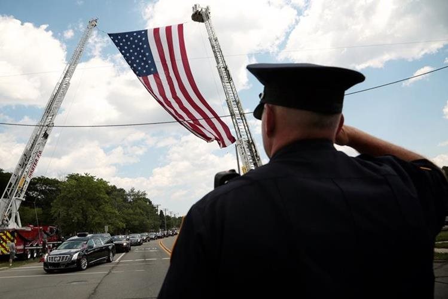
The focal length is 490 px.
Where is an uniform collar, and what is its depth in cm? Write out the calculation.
Pixel: (304, 147)
Endpoints: (272, 156), (332, 142)
Span in the image = sqrt((332 - 272)^2 + (156 - 142)^2) = 62 px
Physical span: about 14.4 cm
Depth = focal length * physical span / span in the image = 490 * 14.4 / 62 = 113.8 cm
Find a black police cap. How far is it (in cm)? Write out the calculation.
Pixel: (303, 86)
Endpoints: (247, 68), (363, 80)
Span in the image = sqrt((363 - 247)^2 + (80 - 68)^2) = 117 px
Physical span: about 27.3 cm
Depth = focal length * physical span / span in the image = 490 * 27.3 / 117 = 114.3 cm
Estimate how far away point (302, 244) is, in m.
1.092
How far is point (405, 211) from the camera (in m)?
1.121
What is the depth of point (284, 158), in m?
1.125
